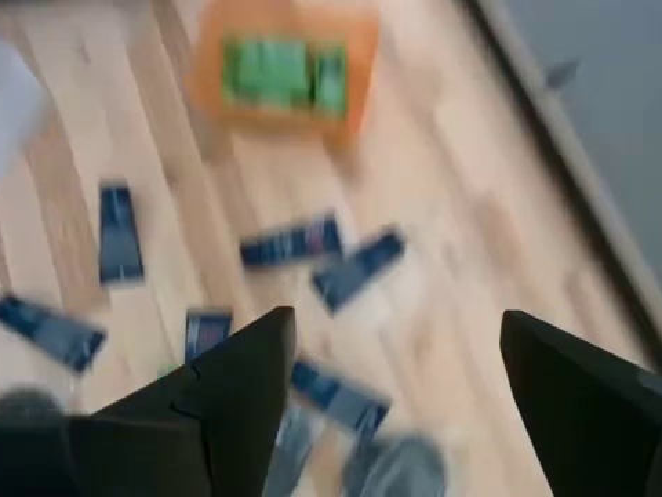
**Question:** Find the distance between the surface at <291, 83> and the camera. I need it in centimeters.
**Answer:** Estimated at 48.8 centimeters.

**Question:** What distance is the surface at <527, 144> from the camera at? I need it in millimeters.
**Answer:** Somewhere near 500 millimeters.

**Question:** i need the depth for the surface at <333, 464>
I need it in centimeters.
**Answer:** 42.3 centimeters or so.

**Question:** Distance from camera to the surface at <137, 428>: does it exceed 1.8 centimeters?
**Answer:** yes

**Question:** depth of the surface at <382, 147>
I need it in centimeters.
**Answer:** About 50.4 centimeters.

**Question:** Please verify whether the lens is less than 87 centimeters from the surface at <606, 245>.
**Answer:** yes

